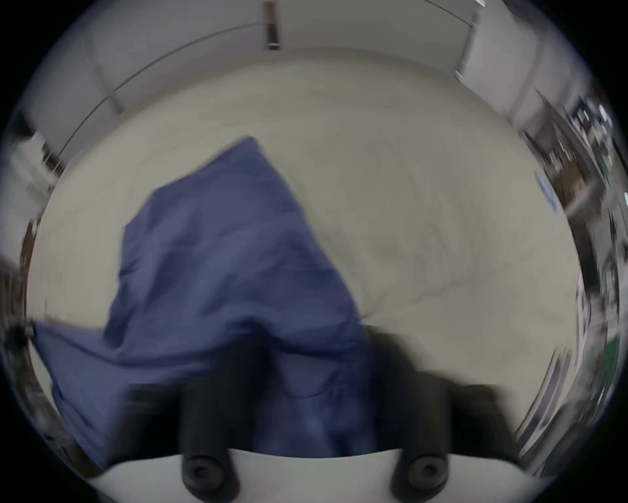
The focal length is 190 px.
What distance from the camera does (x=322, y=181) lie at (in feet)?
0.41

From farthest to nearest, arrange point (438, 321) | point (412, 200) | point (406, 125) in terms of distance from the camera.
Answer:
point (406, 125), point (412, 200), point (438, 321)

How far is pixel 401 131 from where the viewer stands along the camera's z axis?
0.14 metres

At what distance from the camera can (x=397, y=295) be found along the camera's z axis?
4.21 inches

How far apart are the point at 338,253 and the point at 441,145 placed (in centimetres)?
16.7

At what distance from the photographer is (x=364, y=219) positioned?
0.379 feet

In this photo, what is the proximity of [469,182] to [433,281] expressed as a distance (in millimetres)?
118

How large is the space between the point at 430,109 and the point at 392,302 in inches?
9.89

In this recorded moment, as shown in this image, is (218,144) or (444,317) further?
(218,144)

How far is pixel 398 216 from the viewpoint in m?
0.12

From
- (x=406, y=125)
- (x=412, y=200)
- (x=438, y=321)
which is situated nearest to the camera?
(x=438, y=321)

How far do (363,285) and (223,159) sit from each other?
13.2cm

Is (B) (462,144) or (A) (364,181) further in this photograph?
(B) (462,144)

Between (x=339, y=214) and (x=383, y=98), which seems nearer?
(x=339, y=214)

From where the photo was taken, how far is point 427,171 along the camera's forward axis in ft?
0.43

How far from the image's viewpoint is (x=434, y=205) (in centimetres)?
12.4

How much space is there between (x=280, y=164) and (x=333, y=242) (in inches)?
2.55

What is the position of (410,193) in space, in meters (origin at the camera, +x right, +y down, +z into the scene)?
(0.072, -0.044, 0.123)

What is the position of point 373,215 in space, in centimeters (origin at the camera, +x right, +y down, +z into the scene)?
(3.9, -2.4, 11.6)

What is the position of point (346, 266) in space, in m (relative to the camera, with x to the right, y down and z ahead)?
(0.020, 0.009, 0.113)

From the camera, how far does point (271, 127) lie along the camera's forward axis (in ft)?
0.45

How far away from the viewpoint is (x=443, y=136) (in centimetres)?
14.9

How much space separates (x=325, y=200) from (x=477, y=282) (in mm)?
130
